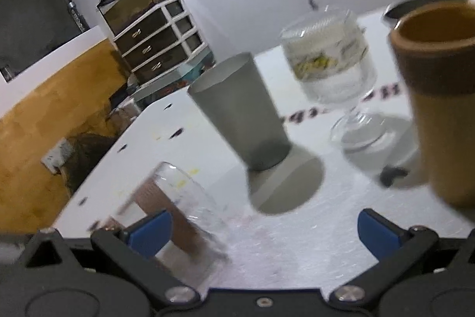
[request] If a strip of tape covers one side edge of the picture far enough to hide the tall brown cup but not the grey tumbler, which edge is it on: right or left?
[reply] right
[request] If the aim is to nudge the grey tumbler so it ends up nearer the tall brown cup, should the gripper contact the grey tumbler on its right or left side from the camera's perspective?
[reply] left
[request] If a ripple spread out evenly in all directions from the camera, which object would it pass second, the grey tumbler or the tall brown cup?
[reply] the grey tumbler
